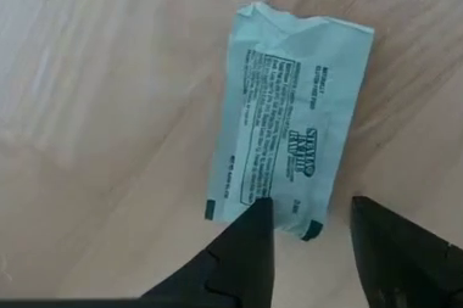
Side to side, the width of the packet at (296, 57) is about 0.031 m.
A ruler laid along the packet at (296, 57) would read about 0.046 m.
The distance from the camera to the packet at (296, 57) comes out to 0.092 m.
